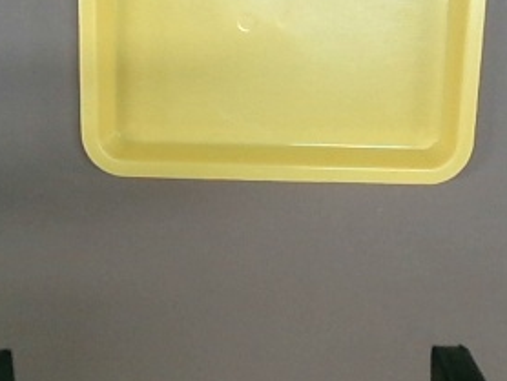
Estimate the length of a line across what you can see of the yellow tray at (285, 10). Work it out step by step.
Actual size ≈ 33.2 cm
Opposite edges: (81, 13), (482, 26)
Size in pixels = √((482 - 81)² + (26 - 13)²) = 401 px
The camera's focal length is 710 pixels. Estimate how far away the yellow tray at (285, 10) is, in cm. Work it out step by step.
Distance = focal length · actual size / size in pixels = 710 · 33.2 / 401 = 58.8 cm
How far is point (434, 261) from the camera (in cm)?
64.5
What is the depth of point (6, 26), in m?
0.607
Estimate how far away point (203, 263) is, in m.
0.646
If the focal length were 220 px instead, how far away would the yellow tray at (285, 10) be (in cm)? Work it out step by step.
Distance = focal length · actual size / size in pixels = 220 · 33.2 / 401 = 18.2 cm
